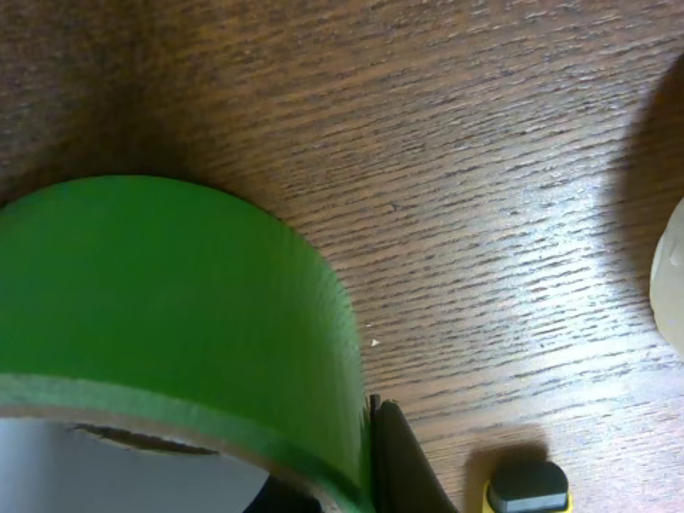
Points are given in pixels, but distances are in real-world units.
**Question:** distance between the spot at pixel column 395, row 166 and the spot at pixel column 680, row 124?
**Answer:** 0.055 m

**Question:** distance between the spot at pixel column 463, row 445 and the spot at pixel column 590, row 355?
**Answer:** 0.046 m

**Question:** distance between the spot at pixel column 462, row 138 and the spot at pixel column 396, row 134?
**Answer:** 0.013 m

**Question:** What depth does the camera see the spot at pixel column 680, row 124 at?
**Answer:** 0.086 m

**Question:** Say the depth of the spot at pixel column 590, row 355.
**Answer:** 0.119 m

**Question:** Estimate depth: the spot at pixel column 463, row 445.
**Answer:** 0.137 m

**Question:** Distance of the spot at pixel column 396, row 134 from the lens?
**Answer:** 0.086 m

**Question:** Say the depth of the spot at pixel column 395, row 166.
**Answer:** 0.089 m

